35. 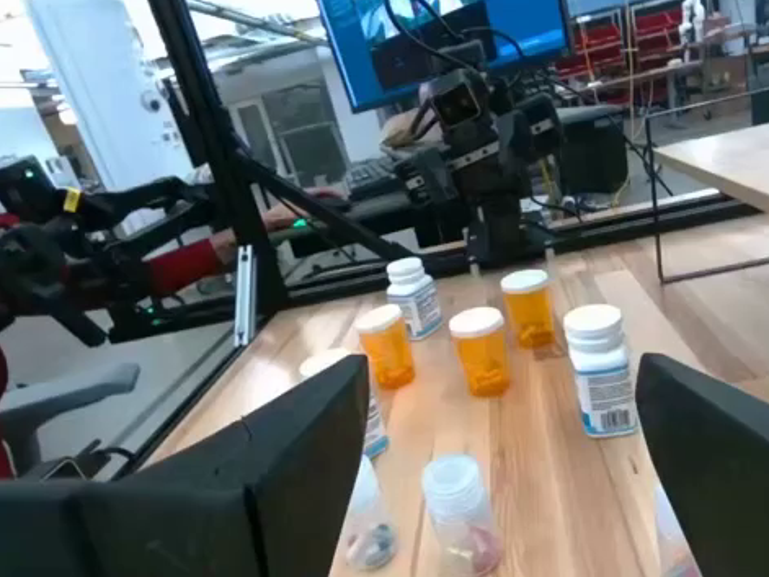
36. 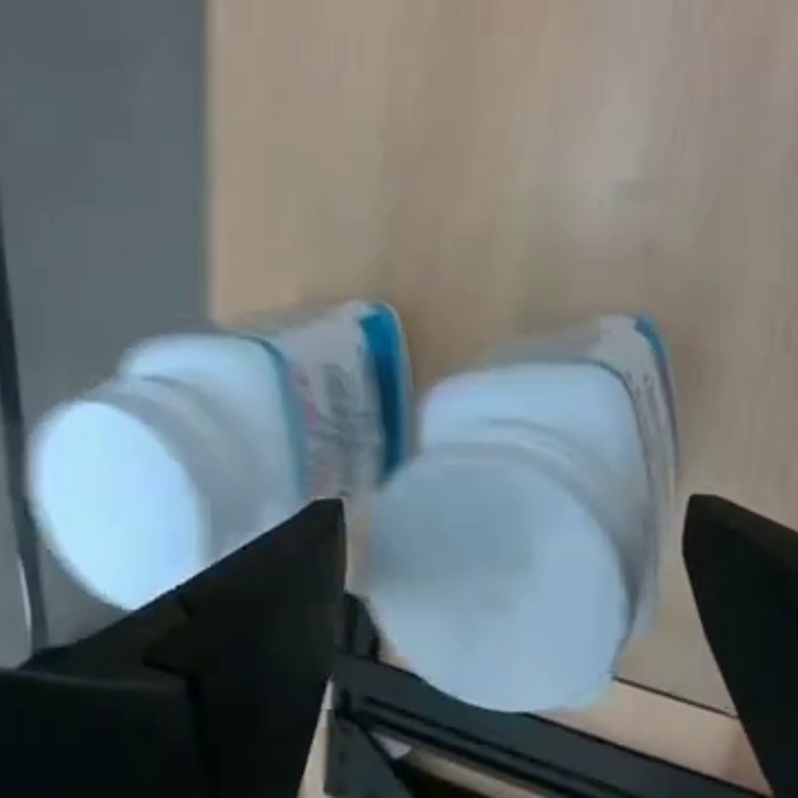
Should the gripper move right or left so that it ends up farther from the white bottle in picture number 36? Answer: Right
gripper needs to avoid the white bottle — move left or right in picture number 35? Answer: Left
